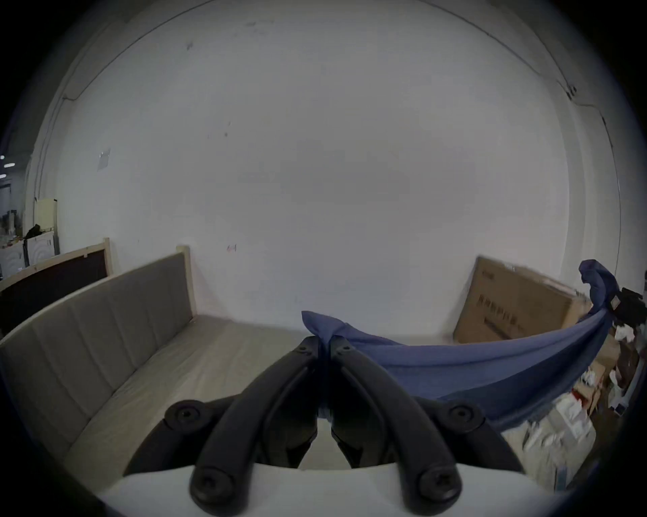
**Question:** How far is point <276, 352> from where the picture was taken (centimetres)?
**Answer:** 72.1 cm

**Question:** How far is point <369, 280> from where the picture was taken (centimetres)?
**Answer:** 84.9 cm

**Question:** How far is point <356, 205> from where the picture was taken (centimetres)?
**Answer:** 77.1 cm

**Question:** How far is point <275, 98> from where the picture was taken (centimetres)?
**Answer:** 65.2 cm

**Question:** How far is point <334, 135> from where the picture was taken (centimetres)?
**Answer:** 69.9 cm

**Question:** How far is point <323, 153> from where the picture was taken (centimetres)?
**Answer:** 72.0 cm

